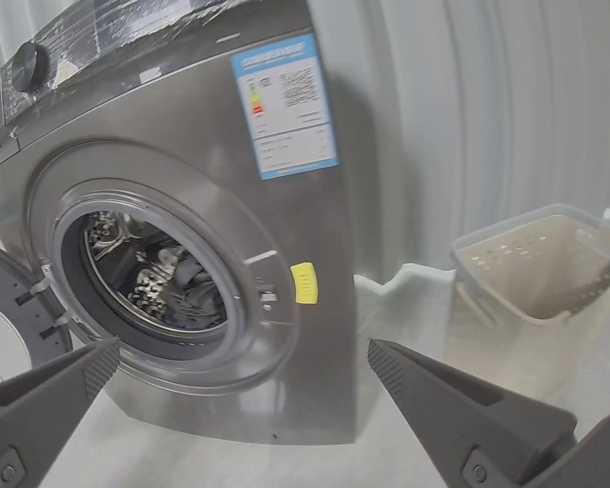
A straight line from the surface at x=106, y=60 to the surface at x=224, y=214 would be nineteen centimetres long.
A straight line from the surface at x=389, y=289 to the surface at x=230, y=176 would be eighty-four centimetres long.
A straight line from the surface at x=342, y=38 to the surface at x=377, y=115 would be twenty-two centimetres long.
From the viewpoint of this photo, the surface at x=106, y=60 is sixteen centimetres away.
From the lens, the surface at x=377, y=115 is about sixty-nine centimetres away.
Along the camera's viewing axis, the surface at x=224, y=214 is twenty-six centimetres out.
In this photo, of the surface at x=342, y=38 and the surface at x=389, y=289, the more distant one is the surface at x=389, y=289.
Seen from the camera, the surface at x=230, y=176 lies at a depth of twenty-three centimetres.
